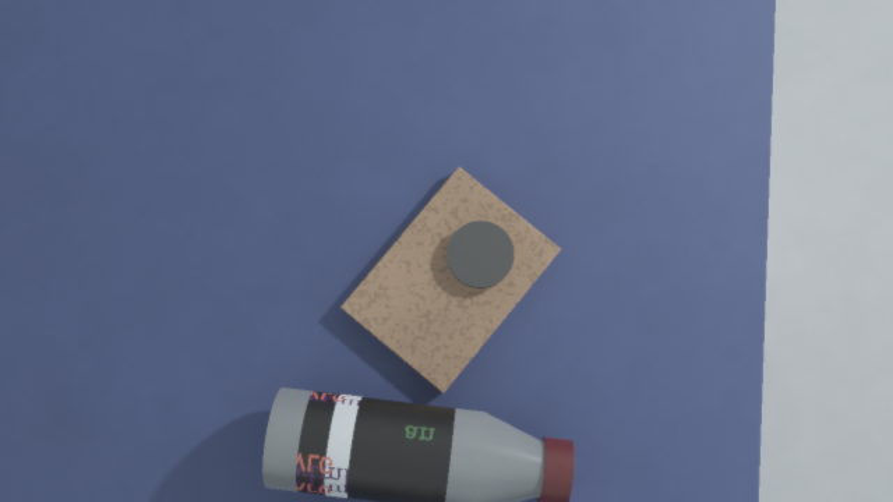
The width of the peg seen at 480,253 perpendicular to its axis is 3.3 centimeters.
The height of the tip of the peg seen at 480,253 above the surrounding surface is 0.7 centimeters.
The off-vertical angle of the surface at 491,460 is 68 degrees.
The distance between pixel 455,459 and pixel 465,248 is 10.2 centimeters.
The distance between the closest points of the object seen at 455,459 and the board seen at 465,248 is 0.9 centimeters.
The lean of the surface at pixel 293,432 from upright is 76 degrees.
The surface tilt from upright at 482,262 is 90 degrees.
